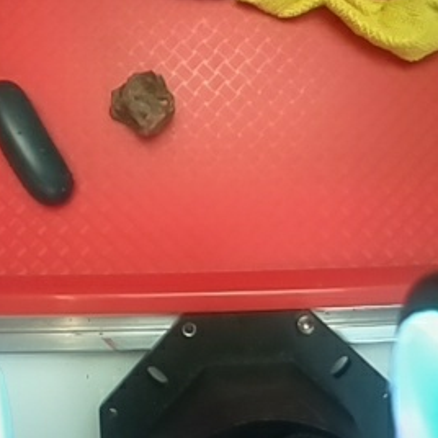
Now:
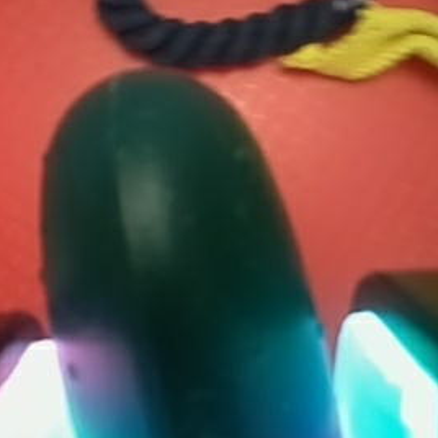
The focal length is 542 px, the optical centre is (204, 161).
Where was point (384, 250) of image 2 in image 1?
[282, 138]
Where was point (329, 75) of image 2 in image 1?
[266, 12]
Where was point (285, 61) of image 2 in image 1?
out of view
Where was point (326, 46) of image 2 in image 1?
out of view
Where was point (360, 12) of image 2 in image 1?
out of view
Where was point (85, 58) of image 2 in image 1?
out of view
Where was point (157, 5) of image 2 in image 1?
out of view
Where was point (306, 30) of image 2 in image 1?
out of view
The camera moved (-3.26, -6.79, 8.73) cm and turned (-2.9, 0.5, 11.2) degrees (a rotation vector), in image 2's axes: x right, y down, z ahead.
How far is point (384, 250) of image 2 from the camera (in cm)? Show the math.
Match in image 1: (282, 138)
Lens distortion: small
With the camera's turn undone = (282, 138) rotated by (2.9, -0.5, -11.2) degrees = (269, 96)
Parallax in y = 96 - 250 = -154 px
Pixels from centre = 96 - 161 = -65 px
Depth = (focal length * move down - pixels from centre * move ahead) / parallax = (542 * (-6.79) - (-65) * 8.73) / (-154) = (-3680.18 - (-567.45)) / (-154) = -3112.73 / (-154) = 20.2 cm
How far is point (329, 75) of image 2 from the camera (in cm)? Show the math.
Match in image 1: (266, 12)
Lens distortion: small
With the camera's turn undone = (266, 12) rotated by (2.9, -0.5, -11.2) degrees = (229, -27)
Parallax in y = -27 - 75 = -102 px
Pixels from centre = -27 - 161 = -188 px
Depth = (focal length * move down - pixels from centre * move ahead) / parallax = (542 * (-6.79) - (-188) * 8.73) / (-102) = (-3680.18 - (-1641.24)) / (-102) = -2038.94 / (-102) = 20.0 cm
